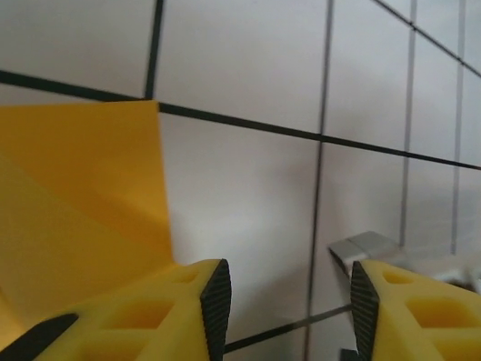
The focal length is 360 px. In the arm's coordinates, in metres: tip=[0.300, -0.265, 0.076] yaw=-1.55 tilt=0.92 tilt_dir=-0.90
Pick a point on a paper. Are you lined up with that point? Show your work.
Paper: at (79, 188)
Going straight down, the gripper lands at: (168, 237)
Gap right in the image ≈ -0.032 m
Gap up in the image ≈ 0.021 m
Image right, in the arm's axes = (cos(yaw), sin(yaw)) = (cos(-1.55), sin(-1.55)) = (0.021, -1.000)
Image up, in the arm's axes = (-sin(yaw), cos(yaw)) = (1.000, 0.021)
Move = gap right * image right + gap up * image up = -0.032 * (0.021, -1.000) + 0.021 * (1.000, 0.021) = (0.020, 0.032) m
Goal = tip + move = (0.300, -0.265) + (0.020, 0.032) = (0.320, -0.233) m
Length of the move = sqrt(0.020^2 + 0.032^2) = 0.038 m
Lined up (within 0.02 m)? 0.038 >= 0.02, so no
